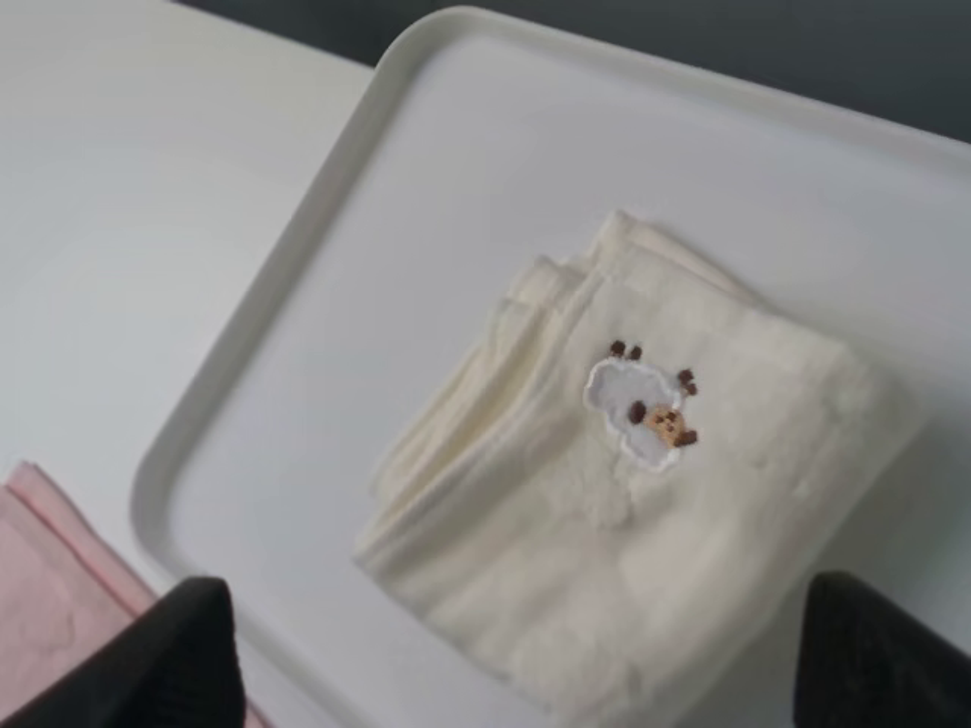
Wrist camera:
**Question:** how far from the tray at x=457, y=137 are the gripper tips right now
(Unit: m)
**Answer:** The tray at x=457, y=137 is 0.291 meters away.

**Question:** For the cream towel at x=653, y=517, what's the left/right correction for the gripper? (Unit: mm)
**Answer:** Something like 50 millimeters right.

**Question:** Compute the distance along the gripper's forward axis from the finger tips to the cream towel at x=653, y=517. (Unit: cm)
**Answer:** About 13.3 centimeters along the axis.

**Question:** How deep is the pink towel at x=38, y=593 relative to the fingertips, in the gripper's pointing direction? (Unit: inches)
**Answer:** 9.3 inches forward.

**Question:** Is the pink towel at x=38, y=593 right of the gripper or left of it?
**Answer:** Left.

